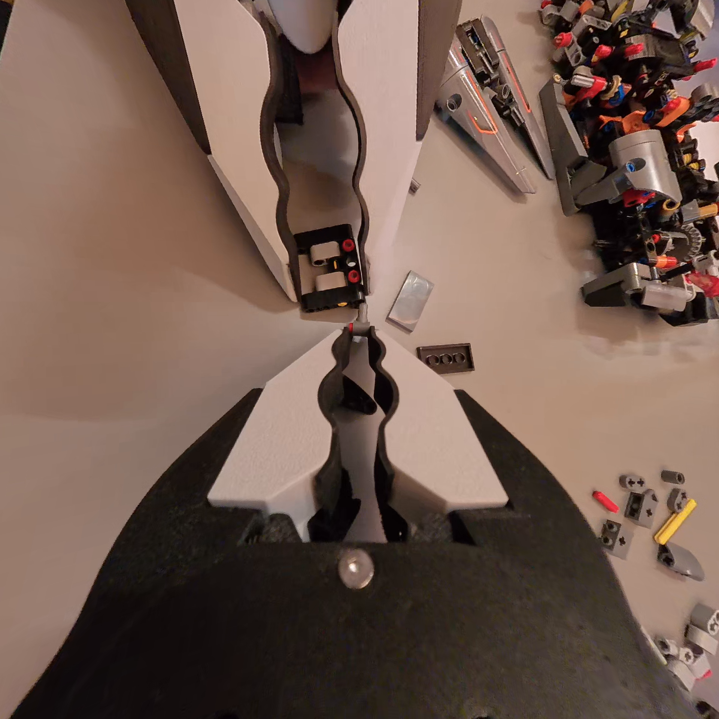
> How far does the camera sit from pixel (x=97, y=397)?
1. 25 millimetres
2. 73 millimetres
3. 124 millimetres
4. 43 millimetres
3.
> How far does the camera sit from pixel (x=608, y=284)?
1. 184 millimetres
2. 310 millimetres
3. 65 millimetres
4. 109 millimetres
1.
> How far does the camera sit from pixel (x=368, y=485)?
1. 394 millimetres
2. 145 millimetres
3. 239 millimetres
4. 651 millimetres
2.
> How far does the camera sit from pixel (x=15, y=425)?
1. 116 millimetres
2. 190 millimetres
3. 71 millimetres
1.
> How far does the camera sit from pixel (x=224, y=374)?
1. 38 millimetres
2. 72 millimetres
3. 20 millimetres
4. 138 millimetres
4.
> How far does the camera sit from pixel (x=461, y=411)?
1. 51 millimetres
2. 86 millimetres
2.
